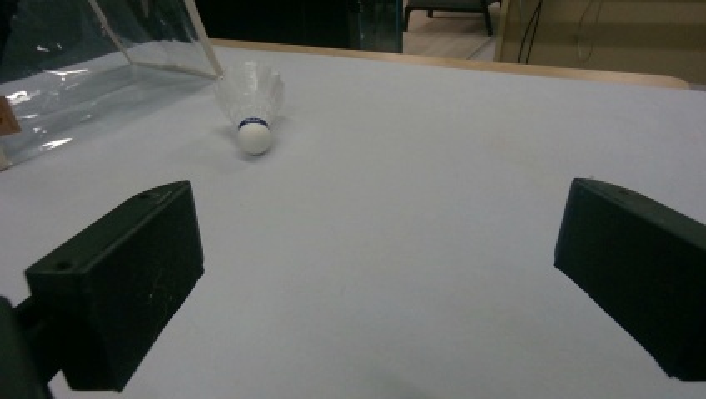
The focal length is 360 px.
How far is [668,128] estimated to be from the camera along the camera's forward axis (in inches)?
10.71

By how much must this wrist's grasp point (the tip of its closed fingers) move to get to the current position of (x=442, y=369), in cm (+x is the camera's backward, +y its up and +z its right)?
(-3.2, -6.2, 2.7)

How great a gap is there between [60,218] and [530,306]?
297 mm

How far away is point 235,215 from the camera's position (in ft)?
0.776

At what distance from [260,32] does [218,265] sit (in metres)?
1.345

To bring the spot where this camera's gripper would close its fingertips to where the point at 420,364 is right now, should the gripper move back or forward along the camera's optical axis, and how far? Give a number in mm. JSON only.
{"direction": "forward", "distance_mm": 35}

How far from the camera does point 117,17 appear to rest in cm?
49.4

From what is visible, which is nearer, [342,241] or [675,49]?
[342,241]

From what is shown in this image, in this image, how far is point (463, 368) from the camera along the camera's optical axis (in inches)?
5.67

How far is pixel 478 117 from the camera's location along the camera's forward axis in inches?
12.47

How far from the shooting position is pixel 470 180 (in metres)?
0.244

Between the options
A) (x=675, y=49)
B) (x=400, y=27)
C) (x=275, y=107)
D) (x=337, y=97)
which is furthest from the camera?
(x=400, y=27)

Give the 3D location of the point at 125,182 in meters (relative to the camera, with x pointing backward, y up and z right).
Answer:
(-0.280, 0.013, -0.176)

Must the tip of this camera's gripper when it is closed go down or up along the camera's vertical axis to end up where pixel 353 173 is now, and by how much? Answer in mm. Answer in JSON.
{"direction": "up", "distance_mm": 25}

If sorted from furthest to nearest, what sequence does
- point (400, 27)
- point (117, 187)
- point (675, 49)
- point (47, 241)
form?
point (400, 27) → point (675, 49) → point (117, 187) → point (47, 241)

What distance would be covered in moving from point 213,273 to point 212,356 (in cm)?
5.1

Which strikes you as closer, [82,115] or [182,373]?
[182,373]

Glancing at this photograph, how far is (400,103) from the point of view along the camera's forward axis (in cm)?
35.4

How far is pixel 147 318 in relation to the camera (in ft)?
0.220

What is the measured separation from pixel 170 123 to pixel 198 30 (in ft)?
0.457

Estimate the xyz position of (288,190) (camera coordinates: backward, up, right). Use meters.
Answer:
(-0.253, 0.006, -0.044)

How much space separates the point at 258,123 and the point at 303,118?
0.216 feet

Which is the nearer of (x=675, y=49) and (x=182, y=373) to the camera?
(x=182, y=373)

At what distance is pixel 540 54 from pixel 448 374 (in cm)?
152.7

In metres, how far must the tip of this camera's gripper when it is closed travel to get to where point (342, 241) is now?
0.099

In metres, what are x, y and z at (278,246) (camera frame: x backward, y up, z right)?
(-0.210, -0.028, -0.042)

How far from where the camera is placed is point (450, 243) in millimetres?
199
